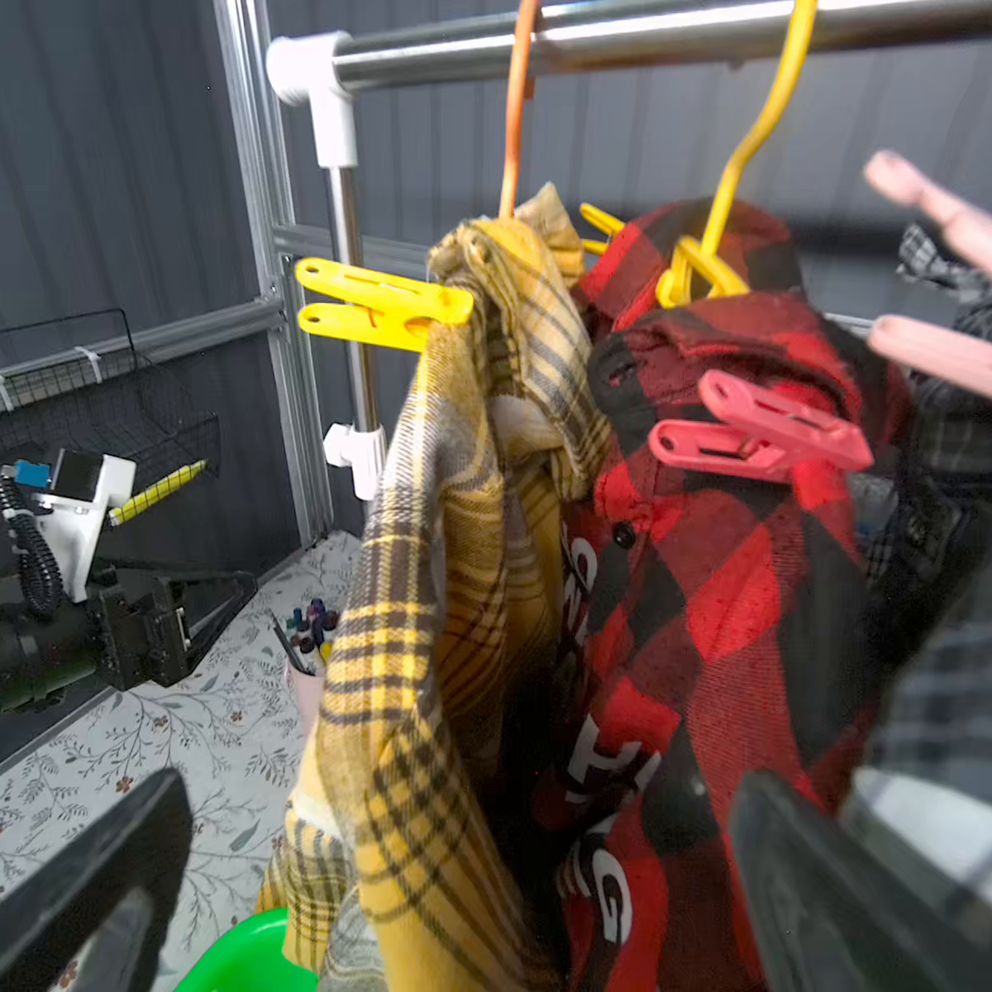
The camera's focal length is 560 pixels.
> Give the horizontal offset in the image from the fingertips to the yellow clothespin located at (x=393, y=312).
Approximately 2.7 cm to the left.
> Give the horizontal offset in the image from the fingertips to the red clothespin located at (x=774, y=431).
Approximately 7.5 cm to the right.
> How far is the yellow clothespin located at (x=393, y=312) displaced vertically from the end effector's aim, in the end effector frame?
A correction of 5.4 cm up.
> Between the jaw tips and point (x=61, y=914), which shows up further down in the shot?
Point (x=61, y=914) is further down in the shot.
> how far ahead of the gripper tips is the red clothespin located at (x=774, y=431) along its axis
Still 7.0 cm.
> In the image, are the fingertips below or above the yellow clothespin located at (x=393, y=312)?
In the image, the fingertips are below the yellow clothespin located at (x=393, y=312).
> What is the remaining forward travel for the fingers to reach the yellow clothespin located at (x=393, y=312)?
Around 12.4 cm to go.
